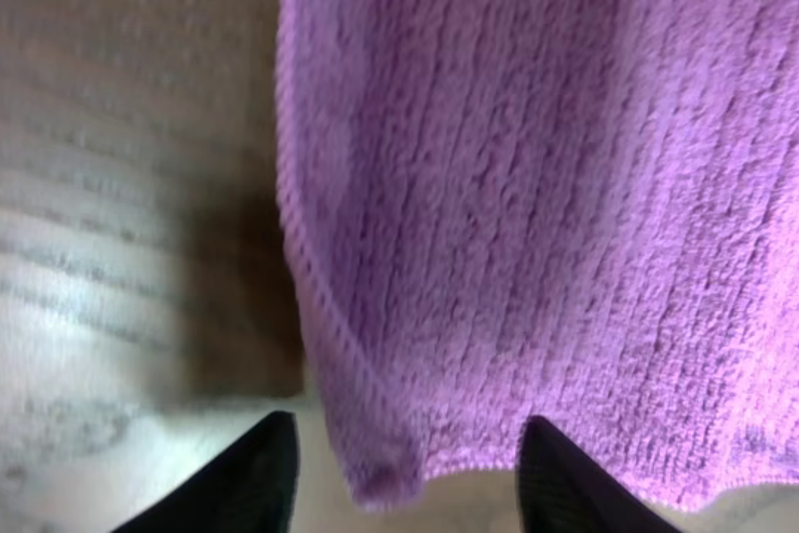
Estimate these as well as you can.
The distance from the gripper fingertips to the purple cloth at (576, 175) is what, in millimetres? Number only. 68
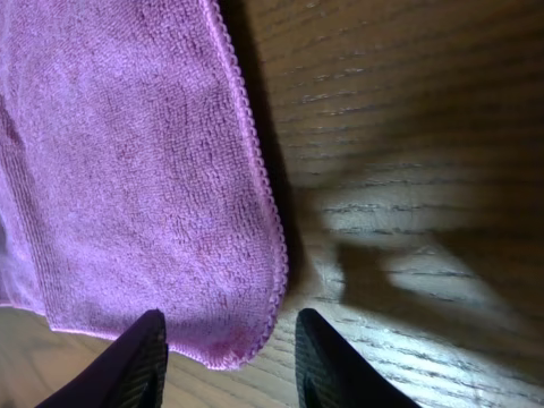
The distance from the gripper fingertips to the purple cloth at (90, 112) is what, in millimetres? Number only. 106
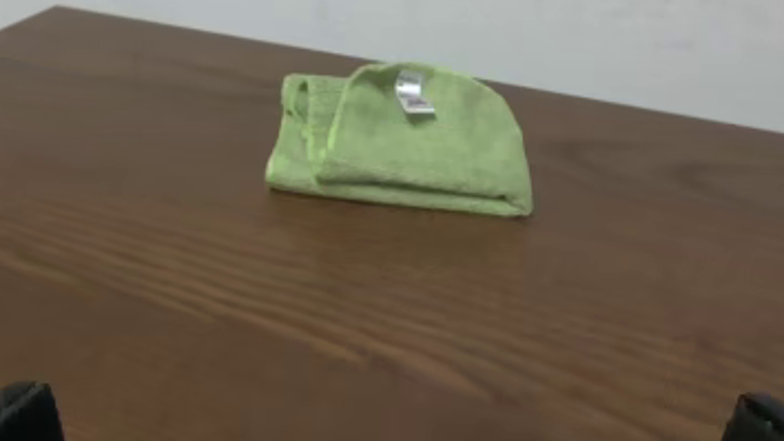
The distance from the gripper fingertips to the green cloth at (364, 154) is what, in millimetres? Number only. 363
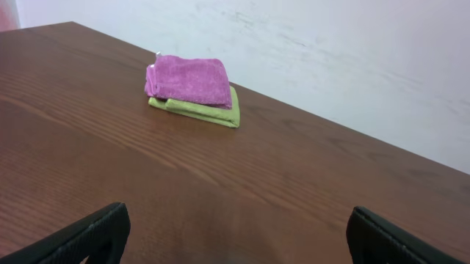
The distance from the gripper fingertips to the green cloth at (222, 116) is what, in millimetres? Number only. 349
